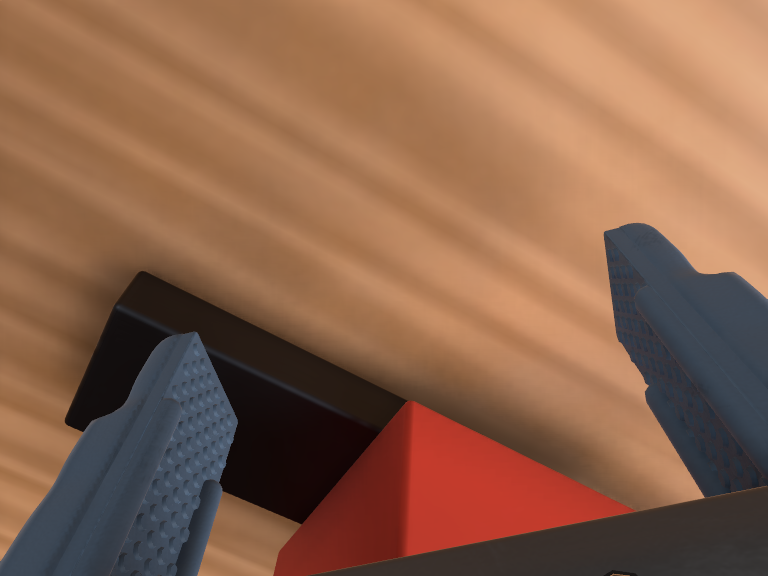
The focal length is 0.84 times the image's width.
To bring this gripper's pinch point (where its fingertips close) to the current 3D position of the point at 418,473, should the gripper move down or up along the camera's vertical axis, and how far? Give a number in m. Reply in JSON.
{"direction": "down", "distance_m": 0.037}

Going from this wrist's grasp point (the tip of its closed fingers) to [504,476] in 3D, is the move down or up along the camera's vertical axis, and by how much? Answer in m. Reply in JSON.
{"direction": "down", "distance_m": 0.043}

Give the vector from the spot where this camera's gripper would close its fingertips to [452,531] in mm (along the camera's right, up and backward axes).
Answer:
(11, -49, -4)

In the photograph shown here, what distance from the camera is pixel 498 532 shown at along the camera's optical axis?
16.6 cm

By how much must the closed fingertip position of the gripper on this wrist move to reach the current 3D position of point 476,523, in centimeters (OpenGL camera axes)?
(1.8, -4.9, -1.1)

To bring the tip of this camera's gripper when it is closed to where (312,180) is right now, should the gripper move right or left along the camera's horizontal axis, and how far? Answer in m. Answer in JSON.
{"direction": "left", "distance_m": 0.025}

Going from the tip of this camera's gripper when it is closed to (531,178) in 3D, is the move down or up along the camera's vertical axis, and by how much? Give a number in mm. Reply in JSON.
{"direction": "up", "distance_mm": 39}

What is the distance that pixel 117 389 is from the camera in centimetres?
19.4

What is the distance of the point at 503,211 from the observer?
17.6 cm

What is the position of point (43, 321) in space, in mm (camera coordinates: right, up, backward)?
(-110, -11, -208)

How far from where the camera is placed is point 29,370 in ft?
0.72

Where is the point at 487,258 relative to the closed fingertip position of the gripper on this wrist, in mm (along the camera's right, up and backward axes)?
(24, 19, -31)

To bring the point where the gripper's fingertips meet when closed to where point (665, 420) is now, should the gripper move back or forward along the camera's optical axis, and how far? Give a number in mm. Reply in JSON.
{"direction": "back", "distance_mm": 34}

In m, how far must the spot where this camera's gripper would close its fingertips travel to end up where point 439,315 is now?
0.04

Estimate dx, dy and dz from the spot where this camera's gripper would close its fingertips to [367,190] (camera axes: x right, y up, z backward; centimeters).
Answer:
(-1.0, 3.7, -2.2)

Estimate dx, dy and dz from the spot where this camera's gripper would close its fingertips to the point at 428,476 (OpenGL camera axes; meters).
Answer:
(0.006, -0.038, -0.014)

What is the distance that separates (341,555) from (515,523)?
0.05 m

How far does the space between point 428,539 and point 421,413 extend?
0.04 m

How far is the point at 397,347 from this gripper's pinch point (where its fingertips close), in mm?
51
